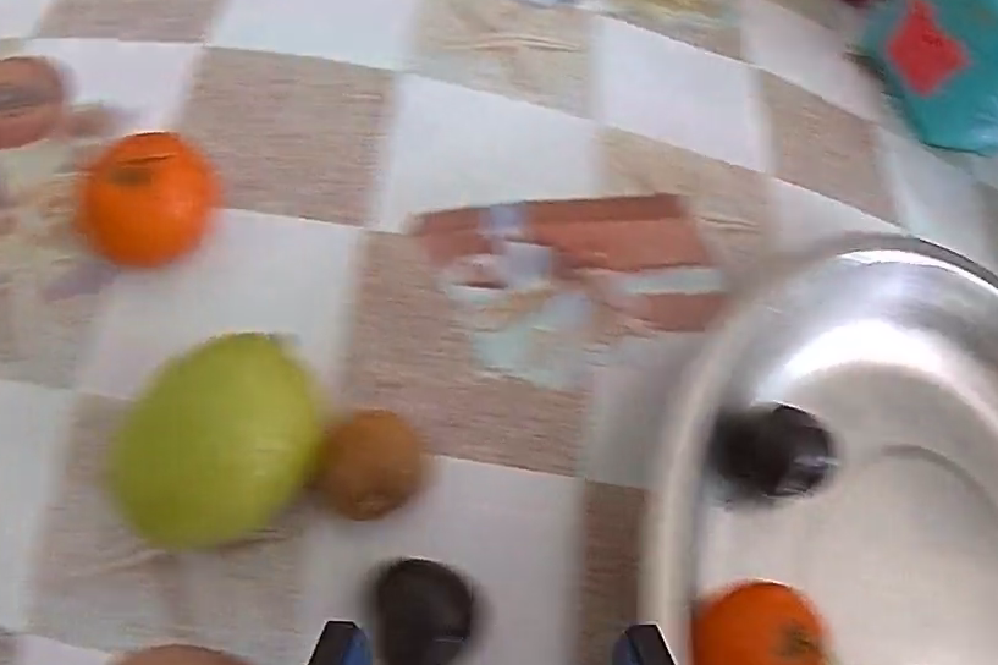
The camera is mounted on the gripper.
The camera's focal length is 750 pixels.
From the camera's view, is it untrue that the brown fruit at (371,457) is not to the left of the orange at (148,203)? No
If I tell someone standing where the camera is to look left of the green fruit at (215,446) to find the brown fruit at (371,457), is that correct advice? No
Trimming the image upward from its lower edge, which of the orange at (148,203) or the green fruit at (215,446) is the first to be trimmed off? The green fruit
